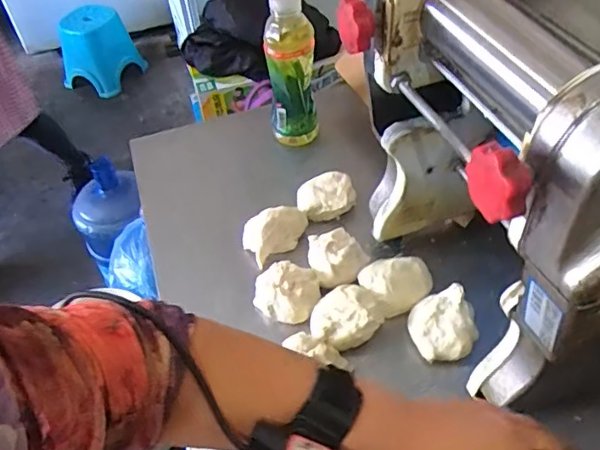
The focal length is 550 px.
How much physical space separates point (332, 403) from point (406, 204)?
0.32 meters

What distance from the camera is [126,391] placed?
31.3 centimetres

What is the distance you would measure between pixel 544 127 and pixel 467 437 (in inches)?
8.10

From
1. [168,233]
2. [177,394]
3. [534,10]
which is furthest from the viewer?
[168,233]

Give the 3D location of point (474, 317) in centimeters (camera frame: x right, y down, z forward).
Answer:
(18.8, 10.0, 60.5)

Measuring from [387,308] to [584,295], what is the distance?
0.29m

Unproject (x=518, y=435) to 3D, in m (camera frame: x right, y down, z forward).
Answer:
(0.149, 0.144, 0.383)

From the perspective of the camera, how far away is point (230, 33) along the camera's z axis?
1.17 metres

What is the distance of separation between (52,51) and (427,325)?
236.8cm

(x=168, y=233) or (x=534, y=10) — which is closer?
(x=534, y=10)

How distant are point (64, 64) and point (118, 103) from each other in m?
0.38

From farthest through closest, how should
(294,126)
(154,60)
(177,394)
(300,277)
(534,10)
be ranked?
(154,60) > (294,126) > (300,277) > (534,10) > (177,394)

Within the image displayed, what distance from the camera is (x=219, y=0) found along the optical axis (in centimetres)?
116.2

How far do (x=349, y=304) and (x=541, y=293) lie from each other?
25.4 centimetres

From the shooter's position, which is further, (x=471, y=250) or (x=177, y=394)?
(x=471, y=250)

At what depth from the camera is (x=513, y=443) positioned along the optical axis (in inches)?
14.92

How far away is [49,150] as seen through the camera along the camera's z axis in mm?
1708

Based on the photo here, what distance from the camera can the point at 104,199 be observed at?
1.39 metres

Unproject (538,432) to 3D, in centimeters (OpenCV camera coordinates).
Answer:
(16.7, 14.6, 39.4)

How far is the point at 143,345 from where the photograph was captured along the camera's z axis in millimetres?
342

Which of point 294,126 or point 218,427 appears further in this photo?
point 294,126

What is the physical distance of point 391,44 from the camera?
47.8cm

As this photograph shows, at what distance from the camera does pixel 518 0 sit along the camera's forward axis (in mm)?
489
